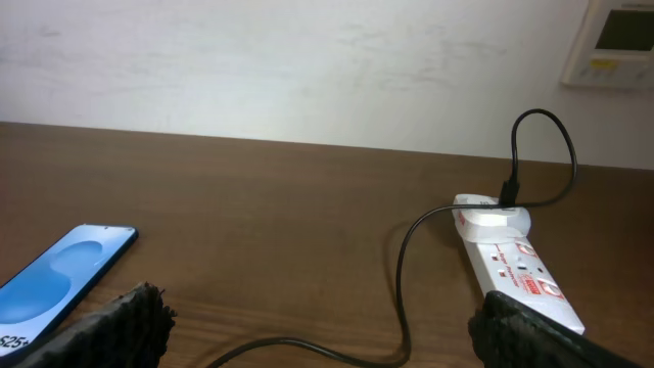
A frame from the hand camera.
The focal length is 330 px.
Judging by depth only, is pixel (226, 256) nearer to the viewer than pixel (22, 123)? yes
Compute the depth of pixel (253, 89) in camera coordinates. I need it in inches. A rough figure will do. 23
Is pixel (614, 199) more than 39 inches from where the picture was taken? no
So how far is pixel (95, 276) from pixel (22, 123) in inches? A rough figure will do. 22
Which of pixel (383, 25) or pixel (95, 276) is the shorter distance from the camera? pixel (95, 276)
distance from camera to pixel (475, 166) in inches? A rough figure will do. 23
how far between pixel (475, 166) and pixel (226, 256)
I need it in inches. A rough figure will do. 18
